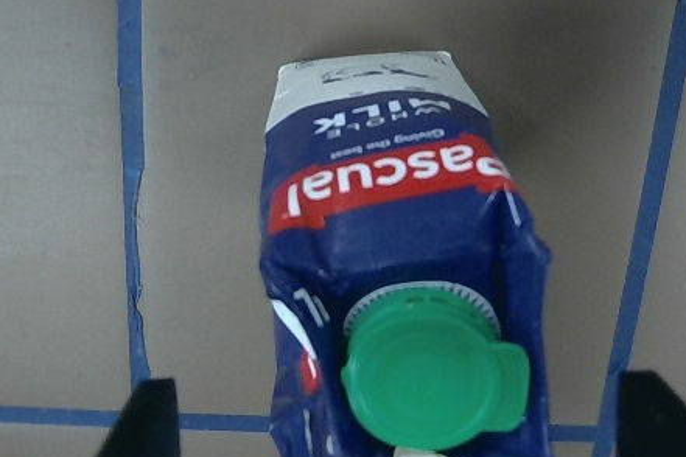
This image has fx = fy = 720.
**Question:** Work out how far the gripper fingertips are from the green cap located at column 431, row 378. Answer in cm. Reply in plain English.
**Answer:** Straight-line range from the fingertips to the green cap located at column 431, row 378: 2.5 centimetres.

